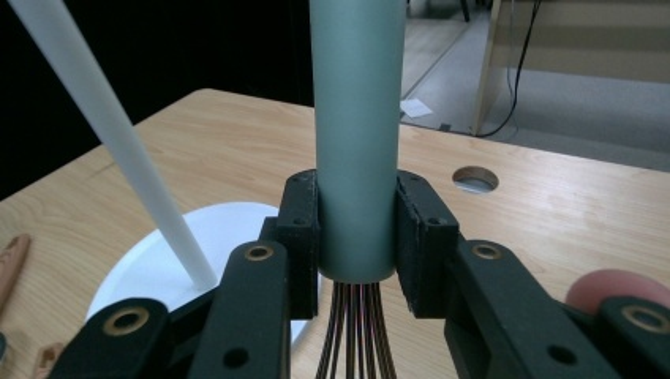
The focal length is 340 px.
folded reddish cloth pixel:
Not in this picture.
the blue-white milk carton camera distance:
No blue-white milk carton visible.
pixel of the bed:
Bed not visible.
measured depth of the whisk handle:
8.4 centimetres.
